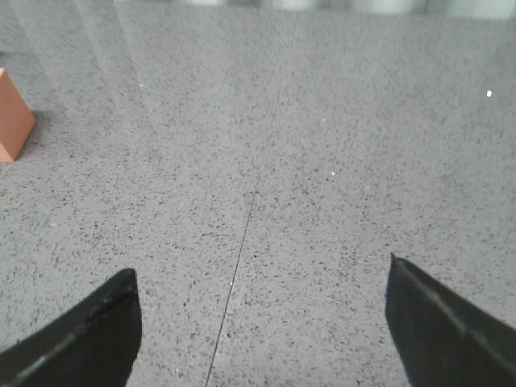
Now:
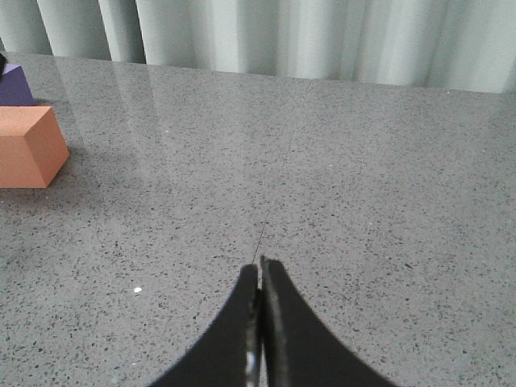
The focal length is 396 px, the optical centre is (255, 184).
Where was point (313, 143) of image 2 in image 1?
[304, 92]
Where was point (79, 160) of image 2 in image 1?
[46, 125]
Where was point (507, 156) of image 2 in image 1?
[514, 98]
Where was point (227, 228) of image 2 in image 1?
[215, 201]
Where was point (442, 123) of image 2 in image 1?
[444, 61]
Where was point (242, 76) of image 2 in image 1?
[221, 10]
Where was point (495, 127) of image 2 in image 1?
[501, 63]
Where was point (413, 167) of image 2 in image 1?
[413, 116]
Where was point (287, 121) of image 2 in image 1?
[274, 66]
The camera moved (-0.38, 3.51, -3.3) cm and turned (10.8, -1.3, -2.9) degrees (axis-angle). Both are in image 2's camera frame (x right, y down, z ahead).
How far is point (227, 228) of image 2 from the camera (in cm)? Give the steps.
Match in image 1: (215, 201)
Lens distortion: small
With the camera's turn undone = (215, 201) rotated by (-10.8, 1.3, 2.9) degrees = (220, 275)
Disparity in y = 275 - 228 = 47 px
Pixels from centre = 275 - 184 = 91 px
Depth = (focal length * move down - pixels from centre * move ahead) / disparity = (396 * 3.51 - 91 * (-3.3)) / 47 = (1389.96 - (-300.3)) / 47 = 1690.26 / 47 = 36.0 cm
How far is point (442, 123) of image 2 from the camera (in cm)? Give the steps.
Match in image 1: (444, 61)
Lens distortion: small
With the camera's turn undone = (444, 61) rotated by (-10.8, 1.3, 2.9) degrees = (452, 148)
Disparity in y = 148 - 123 = 25 px
Pixels from centre = 148 - 184 = -36 px
Depth = (focal length * move down - pixels from centre * move ahead) / disparity = (396 * 3.51 - (-36) * (-3.3)) / 25 = (1389.96 - 118.8) / 25 = 1271.16 / 25 = 50.8 cm
